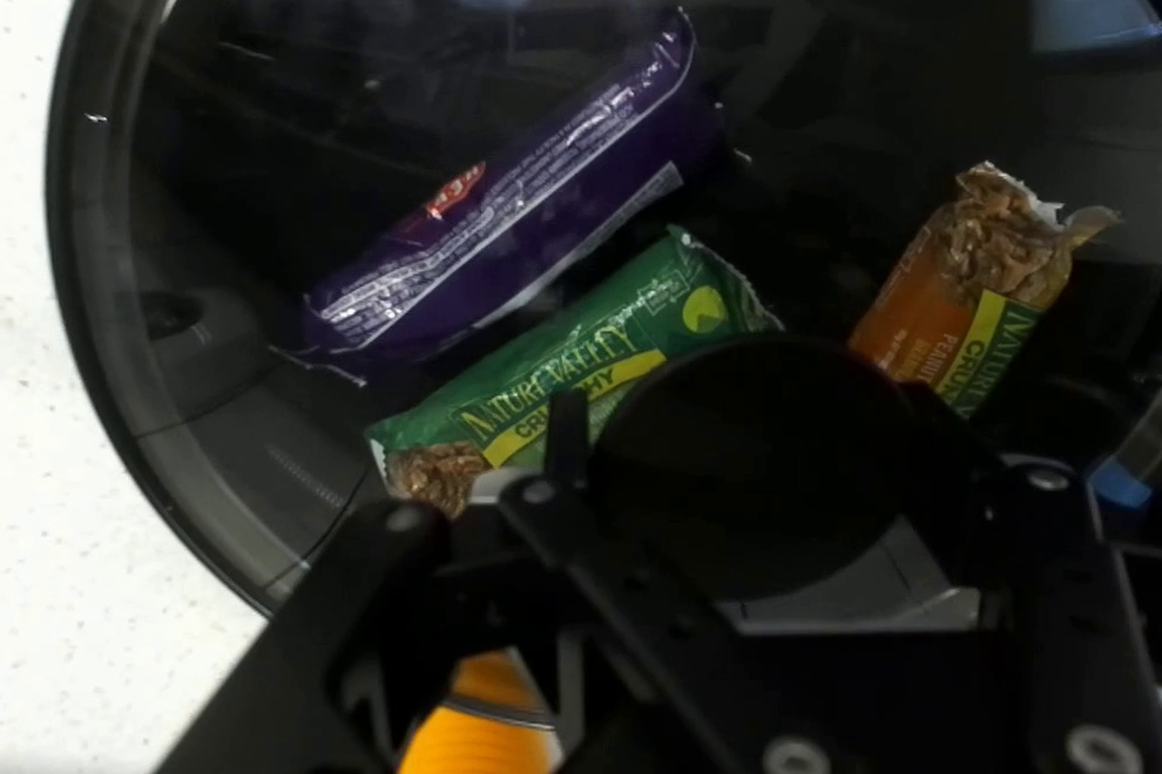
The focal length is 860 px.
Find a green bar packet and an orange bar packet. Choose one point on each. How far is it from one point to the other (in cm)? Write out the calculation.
Green bar packet: at (527, 362), depth ≈ 25.6 cm
Orange bar packet: at (950, 306), depth ≈ 24.7 cm
Gap in the image plane ≈ 12.4 cm
Depth gap = 25.6 − 24.7 = 0.9 cm
Straight-line distance = √(gap in the image plane² + depth gap²) = √(12.4² + 0.9²) = 12.4 cm
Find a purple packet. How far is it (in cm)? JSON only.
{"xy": [527, 192], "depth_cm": 22.2}
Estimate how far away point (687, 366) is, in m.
0.15
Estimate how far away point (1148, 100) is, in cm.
22.7
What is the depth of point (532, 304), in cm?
26.2
